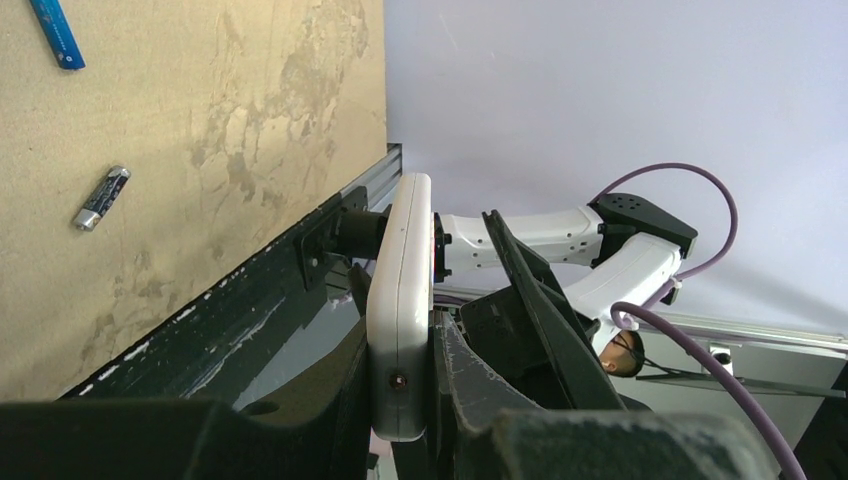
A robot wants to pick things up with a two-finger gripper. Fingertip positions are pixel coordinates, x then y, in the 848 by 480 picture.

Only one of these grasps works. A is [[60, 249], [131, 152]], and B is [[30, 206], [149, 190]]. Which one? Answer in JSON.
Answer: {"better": "A", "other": "slips"}

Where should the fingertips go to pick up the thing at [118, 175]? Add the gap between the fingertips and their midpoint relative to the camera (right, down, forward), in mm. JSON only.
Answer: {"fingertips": [[75, 181], [118, 211]], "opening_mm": 31, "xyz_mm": [-194, -27, 248]}

